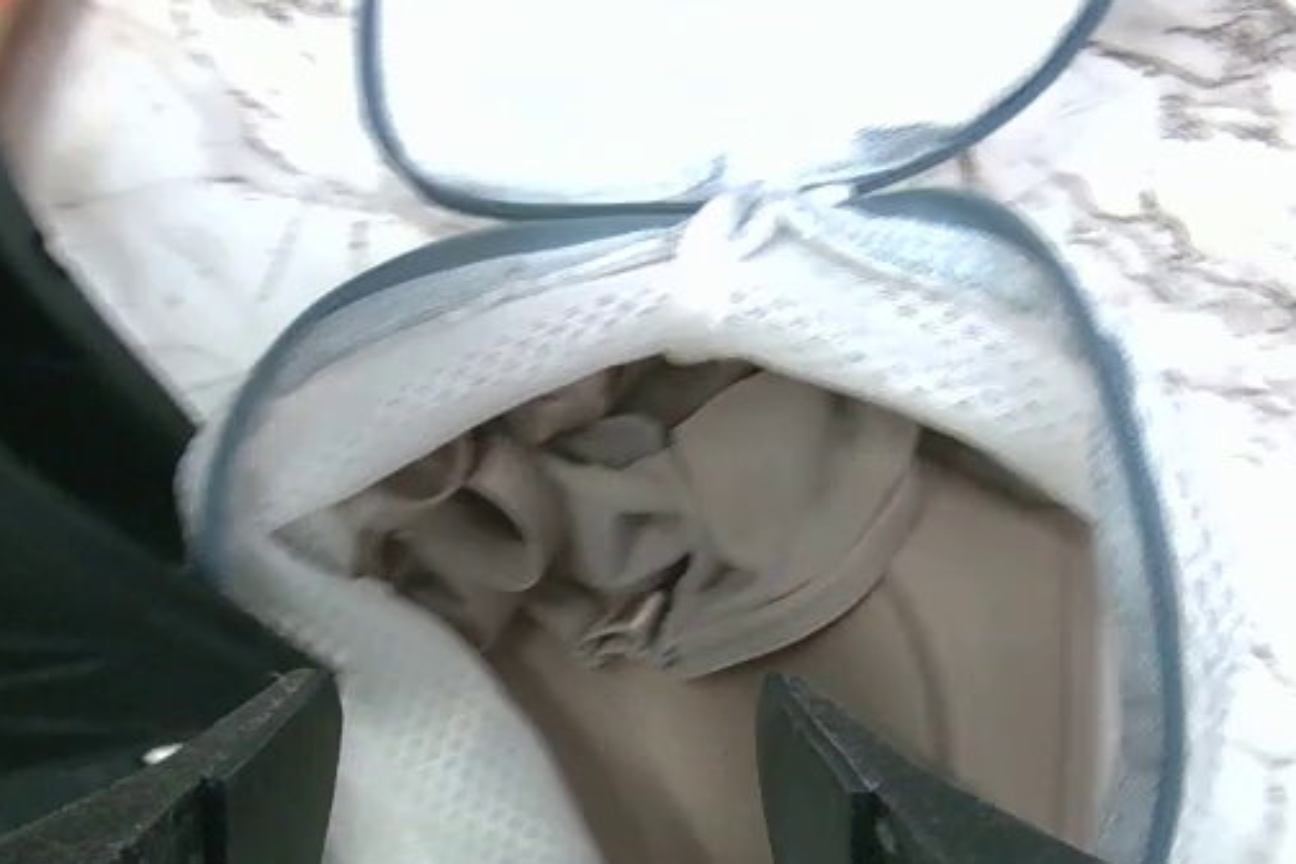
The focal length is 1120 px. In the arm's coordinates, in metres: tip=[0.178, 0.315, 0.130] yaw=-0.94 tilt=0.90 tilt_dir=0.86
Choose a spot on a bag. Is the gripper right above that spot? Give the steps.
Bag: pixel (523, 834)
Spot straight below the gripper: (667, 645)
Error right in the picture ≈ -0.019 m
Error up in the picture ≈ -0.032 m
Picture right, in the arm's axes = (cos(yaw), sin(yaw)) = (cos(-0.94), sin(-0.94)) = (0.590, -0.808)
Picture up, in the arm's axes = (-sin(yaw), cos(yaw)) = (0.808, 0.590)
Move = error right * picture right + error up * picture up = -0.019 * (0.590, -0.808) + (-0.032) * (0.808, 0.590) = (-0.037, -0.004) m
Goal = tip + move = (0.178, 0.315) + (-0.037, -0.004) = (0.141, 0.311) m
Length of the move = sqrt((-0.037)^2 + (-0.004)^2) = 0.037 m
Lined up (within 0.02 m)? 0.037 >= 0.02, so no
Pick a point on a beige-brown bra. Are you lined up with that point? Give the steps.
Beige-brown bra: pixel (731, 525)
Spot straight below the gripper: (667, 645)
Error right in the picture ≈ 0.016 m
Error up in the picture ≈ 0.023 m
Picture right, in the arm's axes = (cos(yaw), sin(yaw)) = (cos(-0.94), sin(-0.94)) = (0.590, -0.808)
Picture up, in the arm's axes = (-sin(yaw), cos(yaw)) = (0.808, 0.590)
Move = error right * picture right + error up * picture up = 0.016 * (0.590, -0.808) + 0.023 * (0.808, 0.590) = (0.028, 0.001) m
Goal = tip + move = (0.178, 0.315) + (0.028, 0.001) = (0.206, 0.316) m
Length of the move = sqrt(0.028^2 + 0.001^2) = 0.028 m
Lined up (within 0.02 m)? 0.028 >= 0.02, so no
